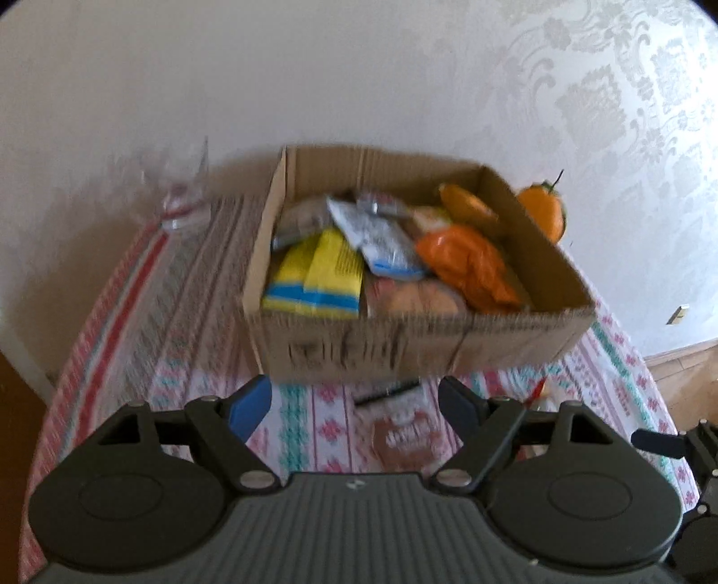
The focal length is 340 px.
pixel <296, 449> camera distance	19 cm
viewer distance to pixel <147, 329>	24 cm
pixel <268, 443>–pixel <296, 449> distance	2 cm
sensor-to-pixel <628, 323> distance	73 cm
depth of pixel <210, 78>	29 cm
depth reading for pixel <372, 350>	20 cm
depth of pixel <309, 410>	21 cm
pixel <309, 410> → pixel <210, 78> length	35 cm
